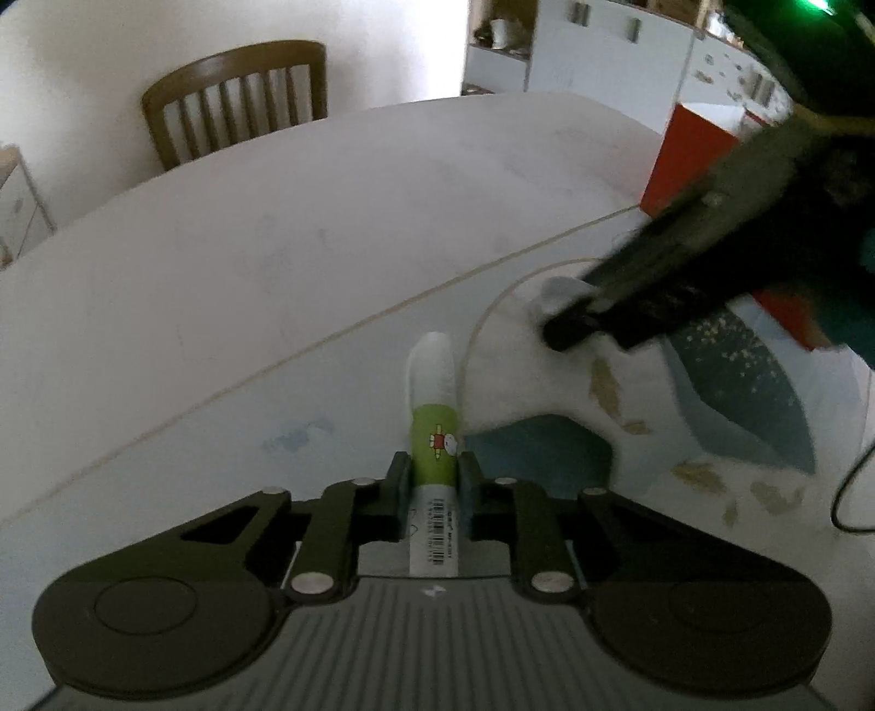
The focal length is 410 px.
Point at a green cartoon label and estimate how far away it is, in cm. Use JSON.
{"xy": [433, 421], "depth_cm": 14.7}
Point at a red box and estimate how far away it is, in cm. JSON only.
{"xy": [689, 158], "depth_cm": 23.5}
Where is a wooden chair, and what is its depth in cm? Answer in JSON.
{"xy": [241, 98], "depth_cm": 73.5}
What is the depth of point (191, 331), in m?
0.205
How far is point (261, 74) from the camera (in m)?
0.704
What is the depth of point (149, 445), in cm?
16.4
